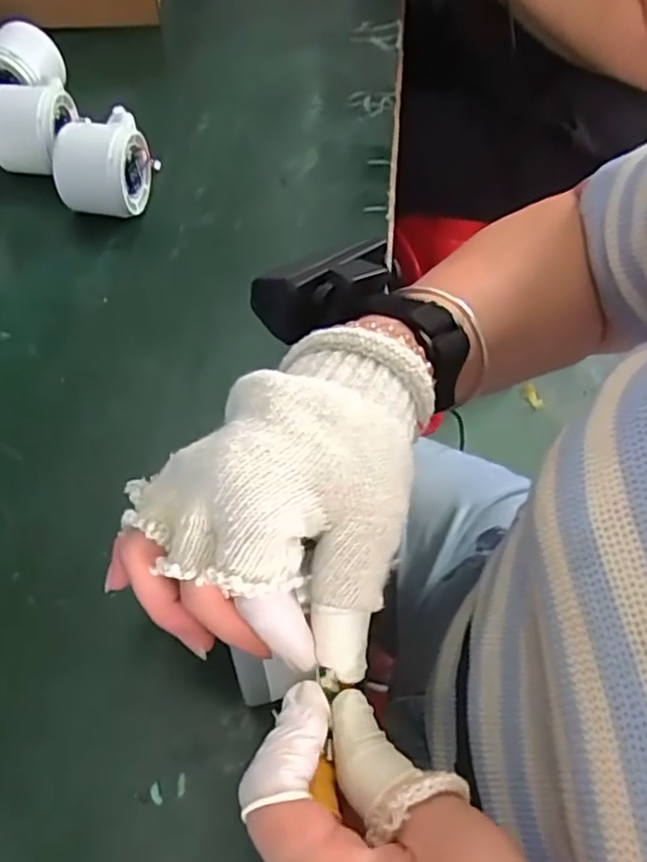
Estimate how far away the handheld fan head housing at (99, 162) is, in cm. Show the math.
Endpoints: (118, 105), (118, 218)
Actual span ≈ 8.0 cm
Span in pixels = 218 − 105 = 113 px
Focal length ≈ 650 px
Distance = focal length × actual span ÷ span in pixels = 650 × 8.0 ÷ 113 = 46.0 cm
